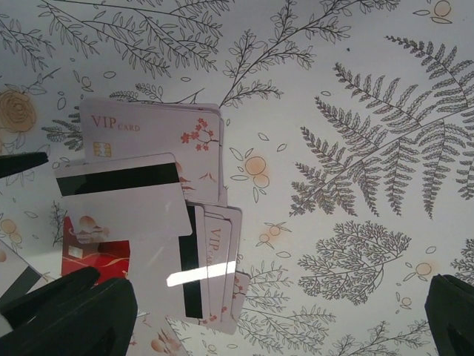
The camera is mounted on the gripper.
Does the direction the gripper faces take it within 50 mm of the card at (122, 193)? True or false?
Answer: false
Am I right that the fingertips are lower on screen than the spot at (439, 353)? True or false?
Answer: false
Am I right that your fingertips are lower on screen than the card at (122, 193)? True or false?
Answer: true
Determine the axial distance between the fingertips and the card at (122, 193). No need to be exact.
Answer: 11 cm
